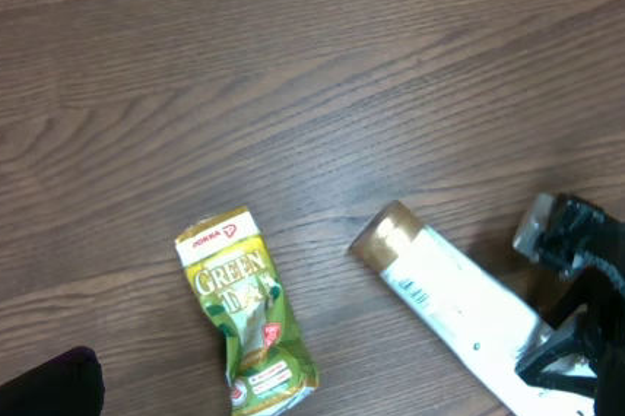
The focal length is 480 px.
1. Sideways distance, fingertips to the green packet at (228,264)? Use mm. Answer in JSON. Use signs: + is right.
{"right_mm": -72}
2. Distance the end effector must still advance to draw level with the green packet? Use mm. Answer in JSON.
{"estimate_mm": 184}
